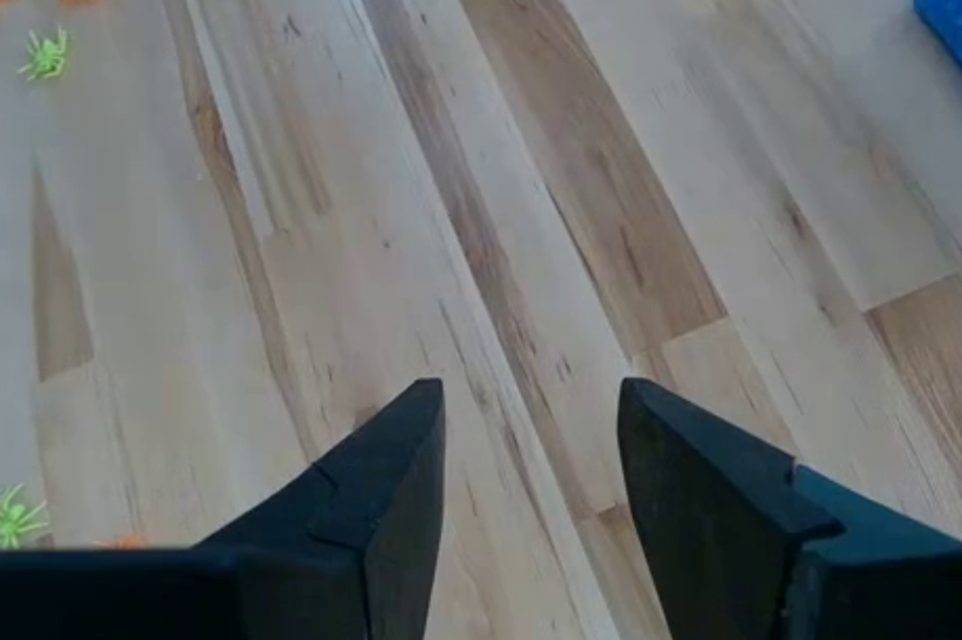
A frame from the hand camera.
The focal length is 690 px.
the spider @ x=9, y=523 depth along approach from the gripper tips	158 millimetres
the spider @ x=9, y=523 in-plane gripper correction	226 millimetres left / 154 millimetres down
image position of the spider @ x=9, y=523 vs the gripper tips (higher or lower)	lower
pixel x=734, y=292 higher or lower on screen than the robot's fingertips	higher
